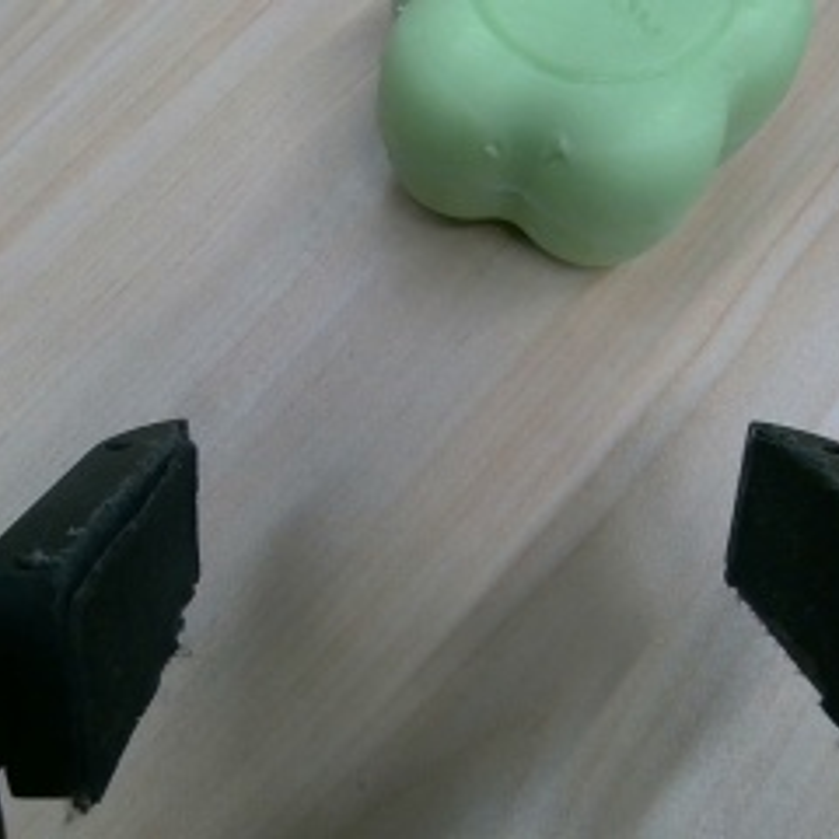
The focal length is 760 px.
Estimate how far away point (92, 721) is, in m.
0.067
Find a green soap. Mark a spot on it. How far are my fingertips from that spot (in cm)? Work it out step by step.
Where the fingertips would meet: at (463, 470), depth ~ 11.4 cm
Green soap: at (571, 110), depth ~ 10.3 cm
Forward = object depth - fingertip depth = 10.3 - 11.4 = -1.1 cm
Right of the fingertips ~ 1.4 cm
Down from the fingertips ~ -5.0 cm
Total distance = sqrt(forward**2 + right**2 + down**2) = sqrt((-1.1)**2 + 1.4**2 + (-5.0)**2) = 5.3 cm
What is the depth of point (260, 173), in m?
0.139
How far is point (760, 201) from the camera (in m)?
0.137
